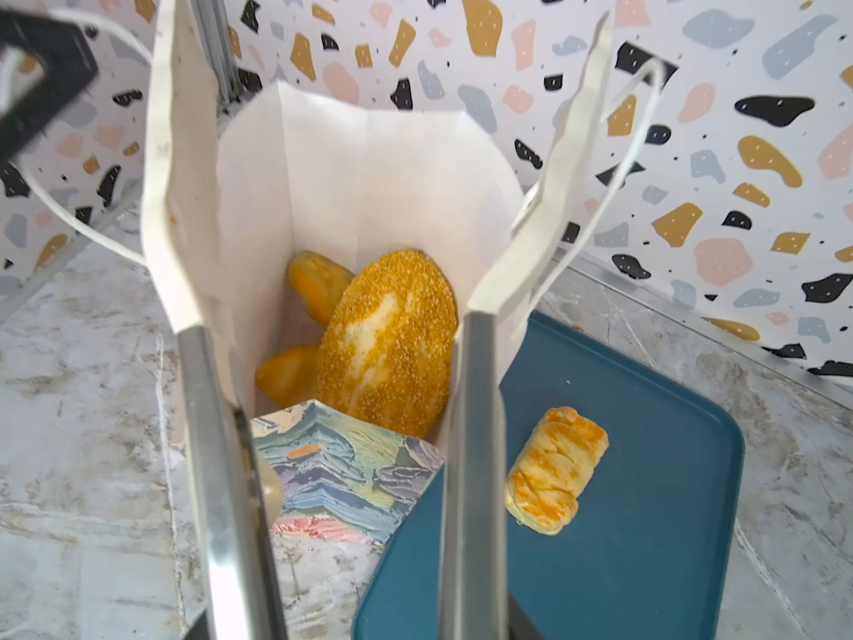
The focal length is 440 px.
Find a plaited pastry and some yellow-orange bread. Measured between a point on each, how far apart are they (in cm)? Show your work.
Plaited pastry: pixel (317, 277), depth: about 35.8 cm
Yellow-orange bread: pixel (564, 448), depth: about 39.6 cm
Difference in the image plane: about 26.0 cm
Depth difference = 39.6 - 35.8 = 3.8 cm
Total distance = sqrt(difference in the image plane^2 + depth difference^2) = sqrt(26.0^2 + 3.8^2) = 26.3 cm
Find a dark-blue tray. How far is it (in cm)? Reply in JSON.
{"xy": [616, 586], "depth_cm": 38.9}
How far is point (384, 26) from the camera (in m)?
0.501
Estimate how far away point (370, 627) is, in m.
0.371
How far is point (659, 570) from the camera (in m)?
0.396
